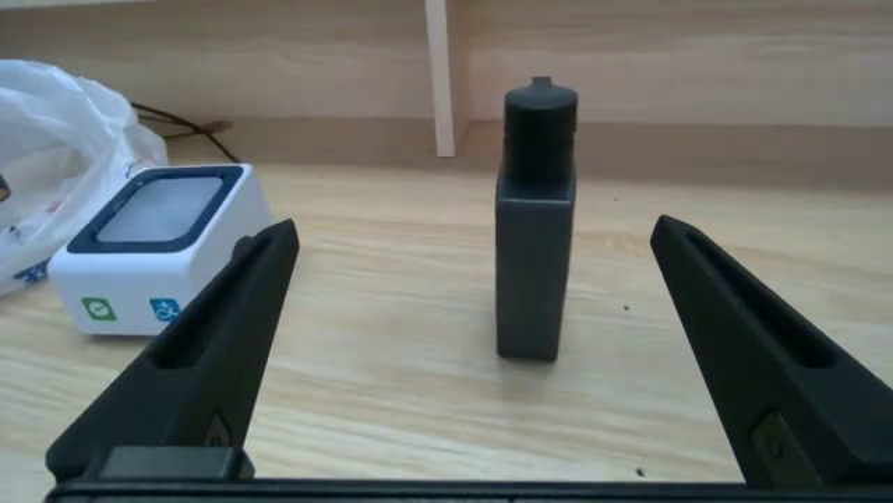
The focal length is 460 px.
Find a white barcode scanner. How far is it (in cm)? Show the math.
Position in the image: (155, 245)
Edge pixels: (76, 324), (239, 164)
Size in pixels = sqrt((239 - 76)^2 + (324 - 164)^2) = 228 px
Physical size ≈ 14.6 cm
Distance = focal length * physical size / size in pixels = 460 * 14.6 / 228 = 29.5 cm
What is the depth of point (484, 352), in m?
0.268
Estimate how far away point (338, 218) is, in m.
0.398
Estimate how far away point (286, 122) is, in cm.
60.2
